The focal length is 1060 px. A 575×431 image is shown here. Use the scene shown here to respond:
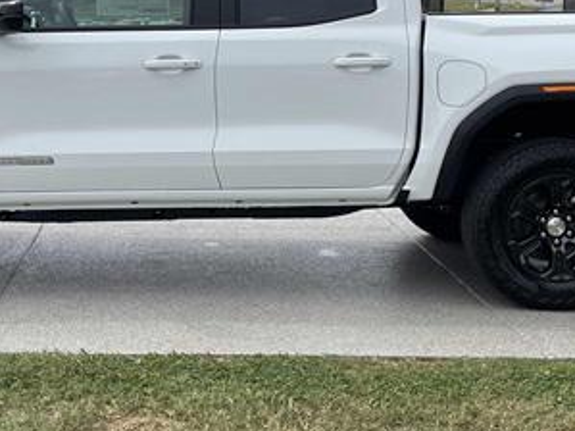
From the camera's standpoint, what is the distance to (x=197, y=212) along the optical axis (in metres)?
5.51

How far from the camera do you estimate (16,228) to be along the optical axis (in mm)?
7438

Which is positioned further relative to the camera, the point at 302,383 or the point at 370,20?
the point at 370,20

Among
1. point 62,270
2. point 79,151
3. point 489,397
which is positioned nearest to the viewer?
point 489,397

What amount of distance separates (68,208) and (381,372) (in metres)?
1.89

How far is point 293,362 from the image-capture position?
15.3 ft

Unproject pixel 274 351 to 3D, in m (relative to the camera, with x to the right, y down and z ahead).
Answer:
(-0.06, 0.61, 4.88)

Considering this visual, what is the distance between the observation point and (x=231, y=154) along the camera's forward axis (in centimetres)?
530

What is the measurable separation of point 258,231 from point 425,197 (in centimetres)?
216

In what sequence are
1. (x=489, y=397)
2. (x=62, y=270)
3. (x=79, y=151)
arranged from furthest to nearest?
(x=62, y=270), (x=79, y=151), (x=489, y=397)

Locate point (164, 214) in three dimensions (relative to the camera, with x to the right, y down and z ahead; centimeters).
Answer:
(-64, -1, 554)

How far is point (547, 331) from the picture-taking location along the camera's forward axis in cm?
527

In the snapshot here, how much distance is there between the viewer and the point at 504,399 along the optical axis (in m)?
4.27

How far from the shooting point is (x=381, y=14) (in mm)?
5380

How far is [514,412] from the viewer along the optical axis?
13.6ft

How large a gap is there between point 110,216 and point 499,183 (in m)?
1.98

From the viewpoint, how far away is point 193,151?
528 cm

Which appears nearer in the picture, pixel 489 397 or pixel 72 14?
pixel 489 397

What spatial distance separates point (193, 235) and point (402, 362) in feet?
9.32

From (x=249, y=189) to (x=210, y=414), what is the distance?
1595mm

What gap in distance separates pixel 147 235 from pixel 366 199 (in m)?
2.27

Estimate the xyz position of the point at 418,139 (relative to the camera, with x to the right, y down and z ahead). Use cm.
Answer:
(66, -38, 538)

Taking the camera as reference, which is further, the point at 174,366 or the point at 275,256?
the point at 275,256
